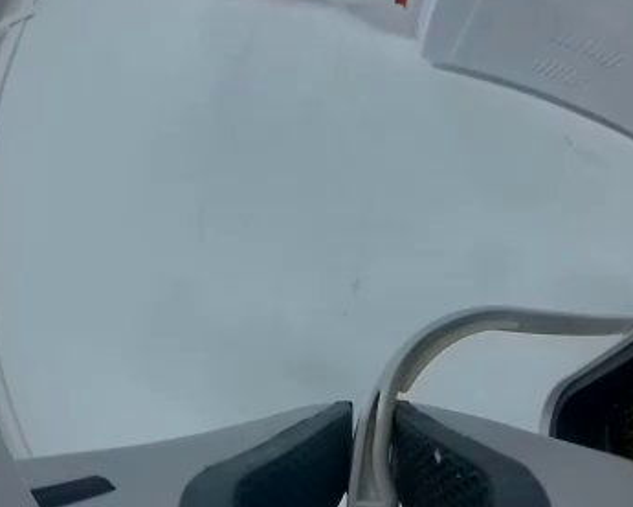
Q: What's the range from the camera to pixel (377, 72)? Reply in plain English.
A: About 428 mm from the camera.
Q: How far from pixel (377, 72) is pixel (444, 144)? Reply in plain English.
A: Close to 173 mm.
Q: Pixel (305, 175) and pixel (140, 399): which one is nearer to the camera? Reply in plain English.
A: Pretty sure it's pixel (305, 175).
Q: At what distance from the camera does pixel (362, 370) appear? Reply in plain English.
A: Somewhere near 471 mm.
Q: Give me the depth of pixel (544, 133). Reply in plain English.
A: 389 mm or so.
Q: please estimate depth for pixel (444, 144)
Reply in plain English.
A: Somewhere near 423 mm.
